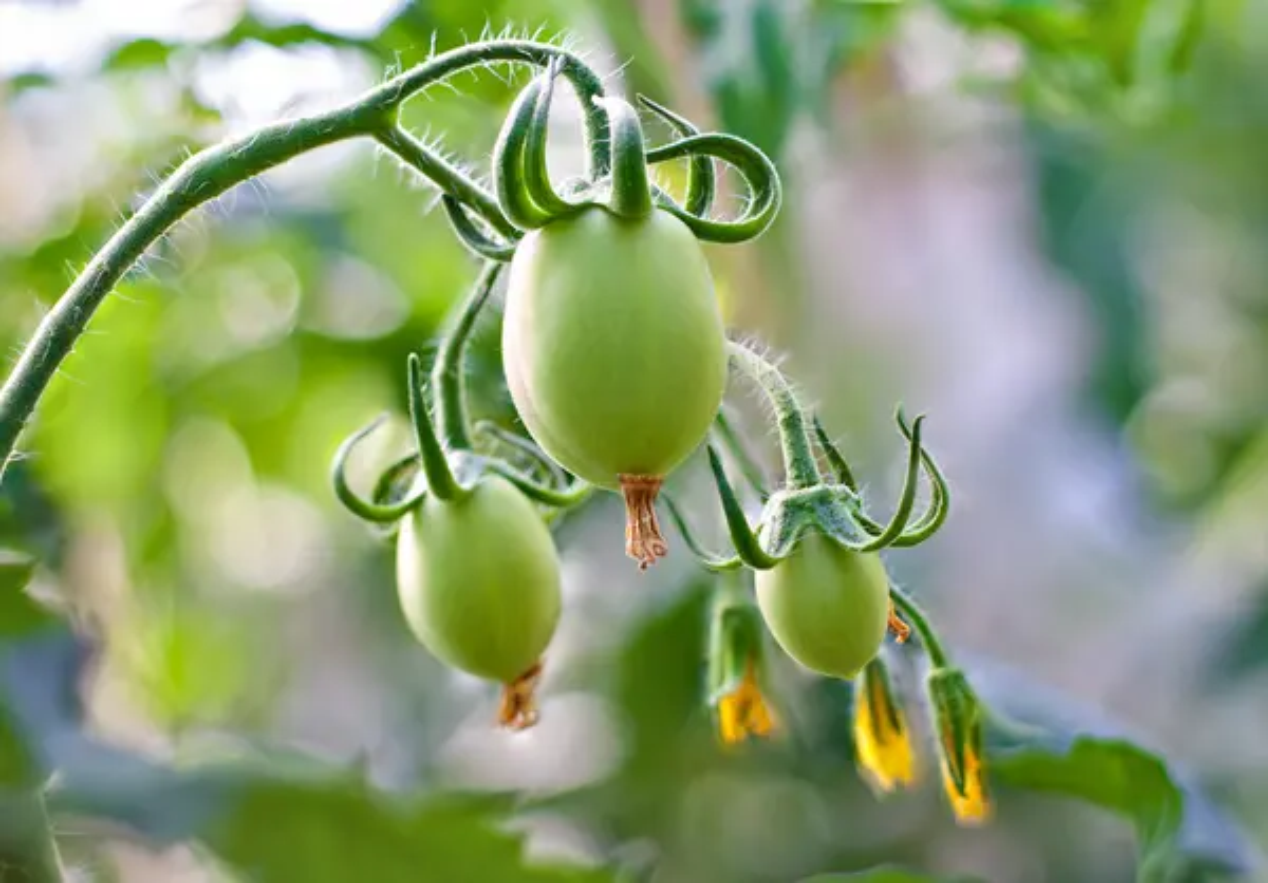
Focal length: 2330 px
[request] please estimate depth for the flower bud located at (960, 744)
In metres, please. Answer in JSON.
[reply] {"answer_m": 0.213}
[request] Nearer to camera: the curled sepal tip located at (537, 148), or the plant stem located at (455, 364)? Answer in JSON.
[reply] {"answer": "curled sepal tip"}
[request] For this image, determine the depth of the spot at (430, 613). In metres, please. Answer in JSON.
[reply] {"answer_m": 0.192}
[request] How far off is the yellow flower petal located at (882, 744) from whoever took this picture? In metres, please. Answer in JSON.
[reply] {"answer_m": 0.212}
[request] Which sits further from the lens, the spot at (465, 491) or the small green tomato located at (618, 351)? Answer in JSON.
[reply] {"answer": "spot at (465, 491)"}
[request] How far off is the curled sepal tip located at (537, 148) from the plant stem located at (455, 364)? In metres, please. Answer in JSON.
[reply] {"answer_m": 0.041}
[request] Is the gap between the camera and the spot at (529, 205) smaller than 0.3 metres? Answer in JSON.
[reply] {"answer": true}
